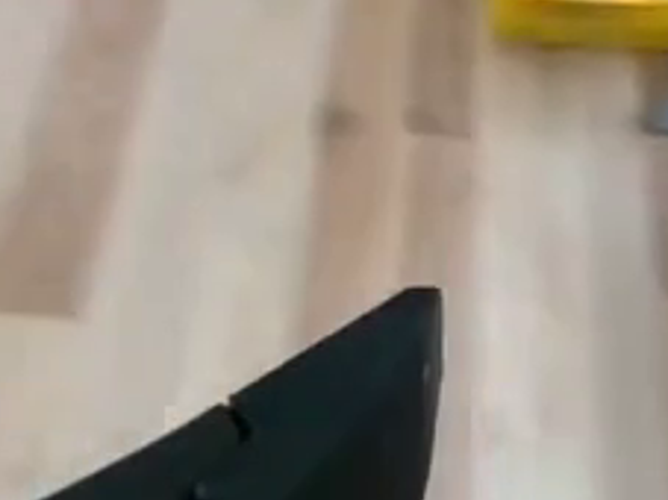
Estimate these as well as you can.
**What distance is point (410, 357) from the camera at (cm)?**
9 cm

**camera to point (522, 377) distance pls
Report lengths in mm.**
440 mm

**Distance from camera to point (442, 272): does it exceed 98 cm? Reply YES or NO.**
NO

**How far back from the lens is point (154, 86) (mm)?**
508 mm

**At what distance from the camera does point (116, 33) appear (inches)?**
21 in

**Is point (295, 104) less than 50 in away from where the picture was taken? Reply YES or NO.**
YES

